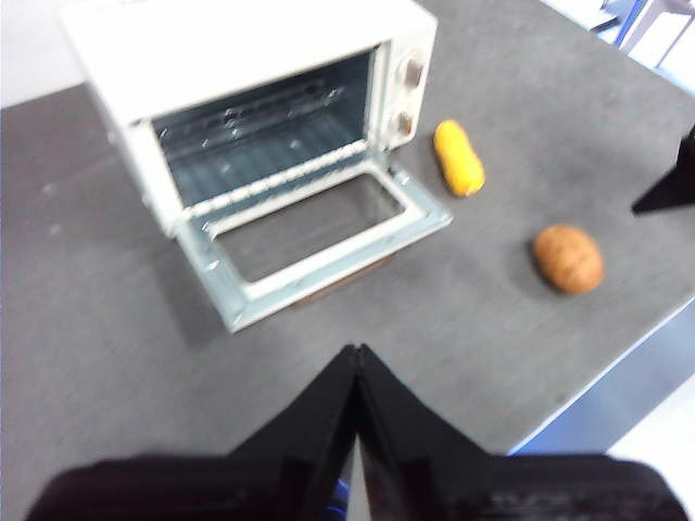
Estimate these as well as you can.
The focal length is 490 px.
How far into the scene is the oven seen at 250,66, counting from the camera? Roughly is fine. Write numbers in words.
nineteen inches
How far into the scene is the surface at 180,441, counting from the camera? Roughly is fine. Write numbers in words.
nineteen inches
How far into the scene is the potato seen at 568,258, counting from the camera? Roughly is fine. Write numbers in words.
twenty-three inches
How far into the scene is the surface at 586,169, counting from the camera? Roughly is fine. Write numbers in words.
twenty-nine inches
How far into the scene is the surface at 41,450, counting from the camera? Roughly is fine. Write numbers in words.
eighteen inches
How far into the scene is the surface at 232,388, counting from the camera? Roughly is fine. Write numbers in words.
twenty inches
Which one is less deep in the scene, the surface at 620,169 or the surface at 83,385?
the surface at 83,385
